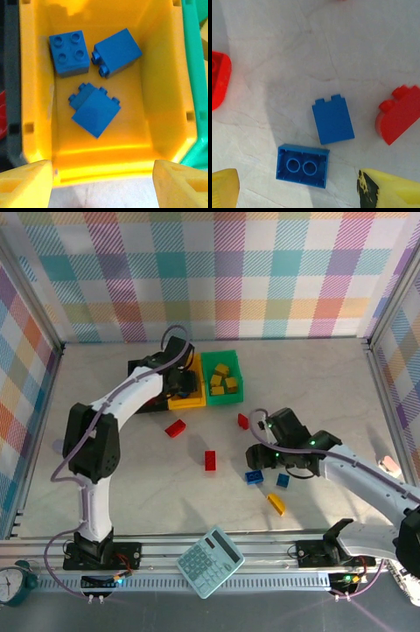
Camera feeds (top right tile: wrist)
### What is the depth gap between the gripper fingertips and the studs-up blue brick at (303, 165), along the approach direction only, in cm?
6.4 cm

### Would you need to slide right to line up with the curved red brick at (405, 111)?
yes

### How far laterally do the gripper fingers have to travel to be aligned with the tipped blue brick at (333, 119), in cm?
right: 3.4 cm

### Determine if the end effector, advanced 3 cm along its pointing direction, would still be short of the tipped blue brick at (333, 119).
yes

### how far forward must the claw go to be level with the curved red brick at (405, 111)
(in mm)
59 mm

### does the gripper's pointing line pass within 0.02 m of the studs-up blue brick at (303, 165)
no

